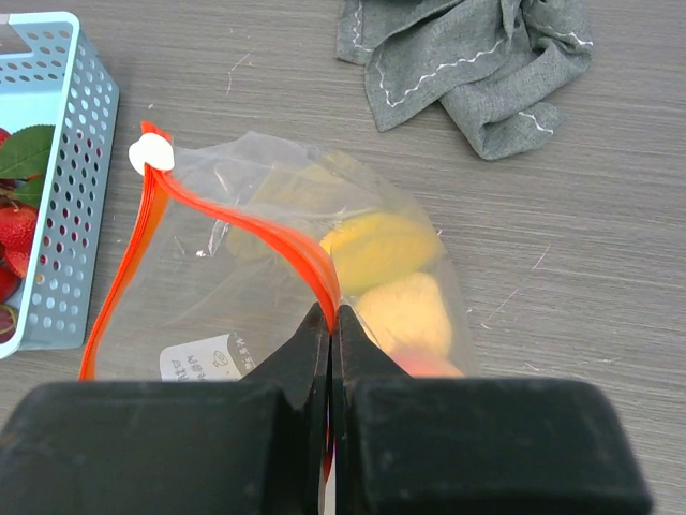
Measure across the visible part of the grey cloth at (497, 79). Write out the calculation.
Actual size ≈ 19.2 cm
Endpoints: (366, 79), (571, 79)
Size in pixels = 571 - 366 = 205 px
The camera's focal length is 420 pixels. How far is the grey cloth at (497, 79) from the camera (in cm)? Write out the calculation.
Distance = focal length * actual size / size in pixels = 420 * 19.2 / 205 = 39.3 cm
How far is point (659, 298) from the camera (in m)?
0.349
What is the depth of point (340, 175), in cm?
38.3
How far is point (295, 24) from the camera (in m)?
0.450
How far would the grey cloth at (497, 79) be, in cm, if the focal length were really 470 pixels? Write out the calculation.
Distance = focal length * actual size / size in pixels = 470 * 19.2 / 205 = 44.0 cm
